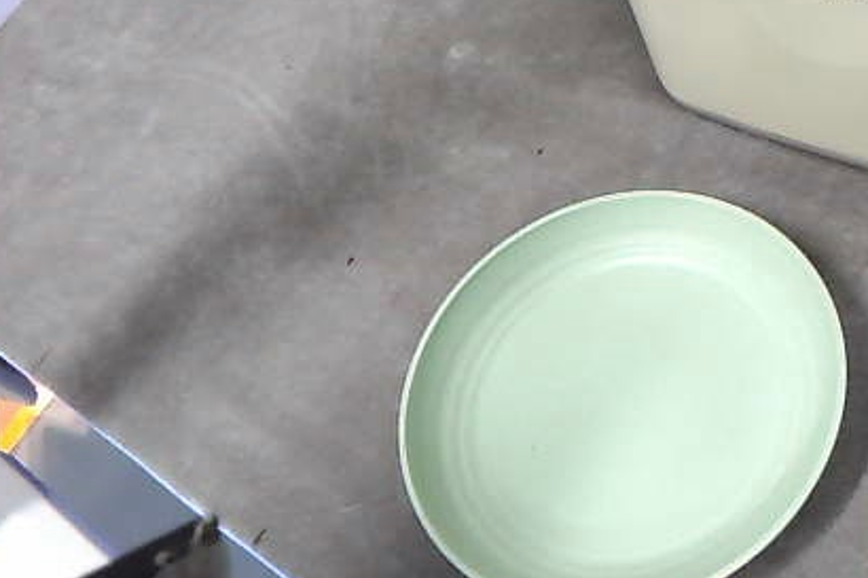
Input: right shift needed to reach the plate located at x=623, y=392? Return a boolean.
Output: True
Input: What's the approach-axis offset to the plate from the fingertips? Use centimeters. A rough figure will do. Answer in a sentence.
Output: For the fingertips to be even with the plate, the arm must advance 27cm.
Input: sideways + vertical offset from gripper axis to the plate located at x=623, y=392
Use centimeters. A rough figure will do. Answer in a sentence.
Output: The alignment correction needed for the plate located at x=623, y=392 in the gripper's frame is 3cm right and 10cm down.
